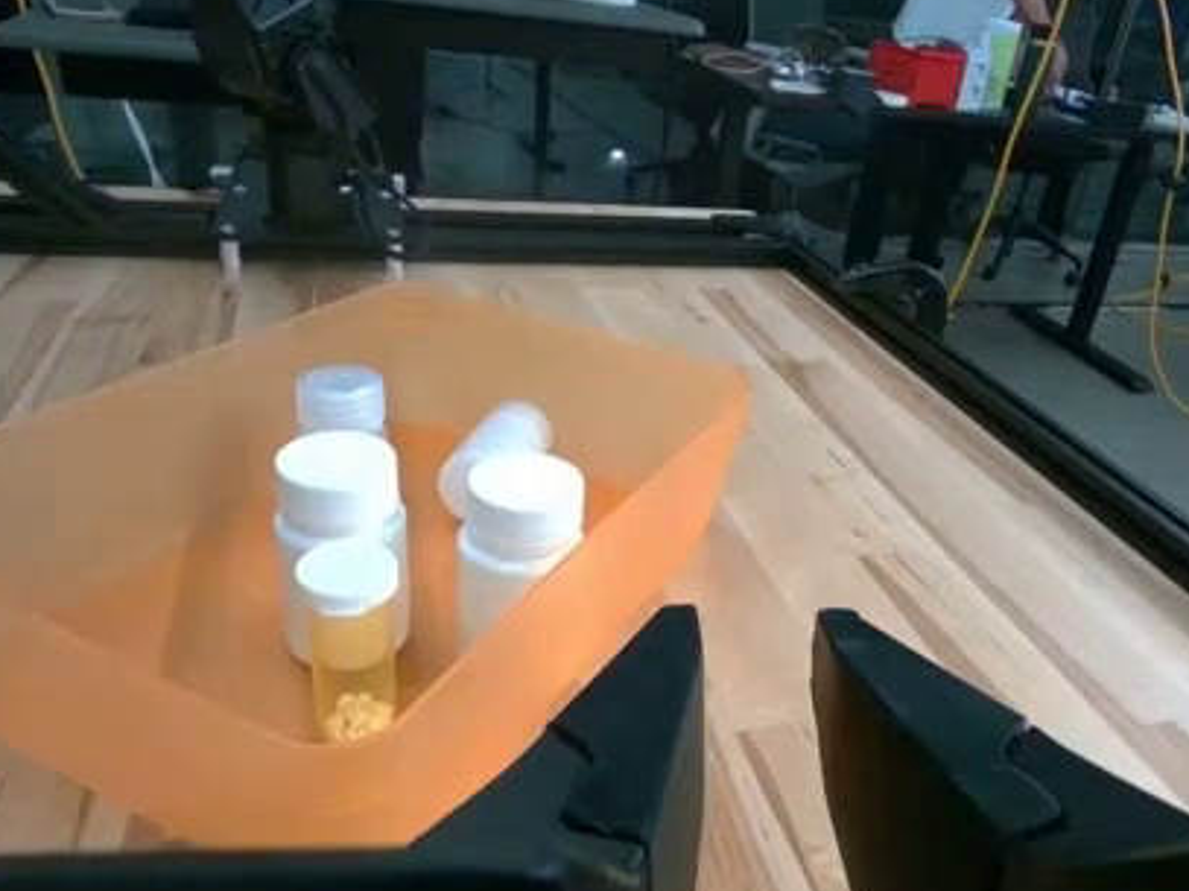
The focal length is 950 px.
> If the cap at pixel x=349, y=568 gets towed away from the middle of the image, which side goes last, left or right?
right
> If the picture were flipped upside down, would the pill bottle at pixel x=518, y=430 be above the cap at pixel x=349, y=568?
no
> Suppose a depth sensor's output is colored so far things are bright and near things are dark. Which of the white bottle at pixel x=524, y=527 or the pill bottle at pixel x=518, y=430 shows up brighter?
the pill bottle
